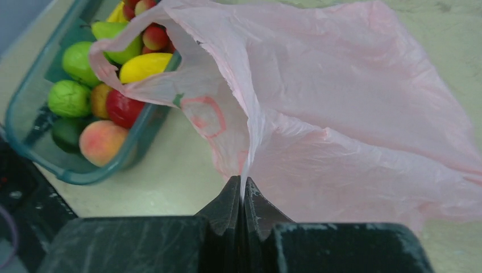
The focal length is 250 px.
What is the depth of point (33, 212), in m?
0.43
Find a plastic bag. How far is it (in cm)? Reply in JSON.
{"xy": [321, 108], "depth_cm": 33.3}
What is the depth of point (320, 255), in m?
0.03
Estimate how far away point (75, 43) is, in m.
0.44
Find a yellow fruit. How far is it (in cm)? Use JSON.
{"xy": [148, 65], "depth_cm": 39.5}
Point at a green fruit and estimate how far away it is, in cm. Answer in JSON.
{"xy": [69, 95], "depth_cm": 40.8}
